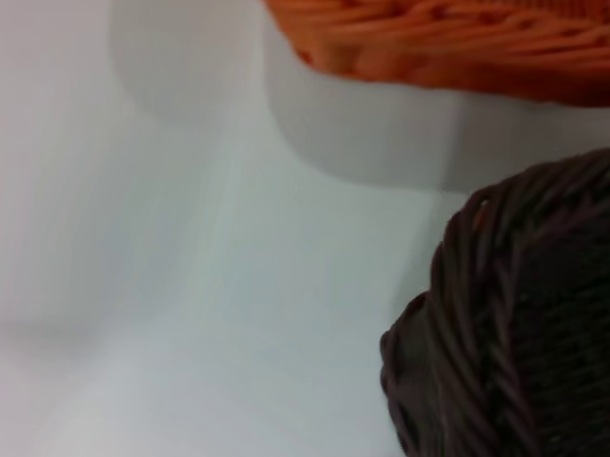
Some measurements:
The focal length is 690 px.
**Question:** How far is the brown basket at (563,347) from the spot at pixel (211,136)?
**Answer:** about 16.0 centimetres

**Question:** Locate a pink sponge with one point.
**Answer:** The camera can't see the pink sponge from here.

